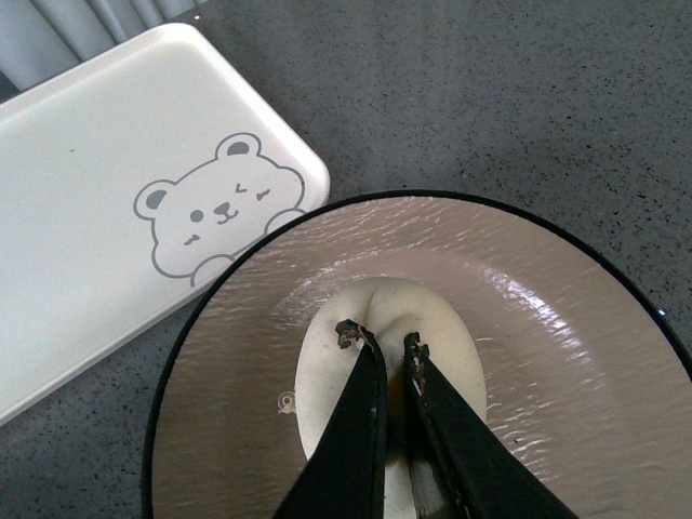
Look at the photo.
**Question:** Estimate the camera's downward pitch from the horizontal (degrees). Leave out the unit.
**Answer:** 58

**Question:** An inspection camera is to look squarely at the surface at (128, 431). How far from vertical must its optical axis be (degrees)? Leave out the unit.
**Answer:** 0

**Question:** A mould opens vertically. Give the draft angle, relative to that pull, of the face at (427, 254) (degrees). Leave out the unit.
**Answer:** 60

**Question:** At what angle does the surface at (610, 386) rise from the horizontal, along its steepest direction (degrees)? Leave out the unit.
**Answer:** 34

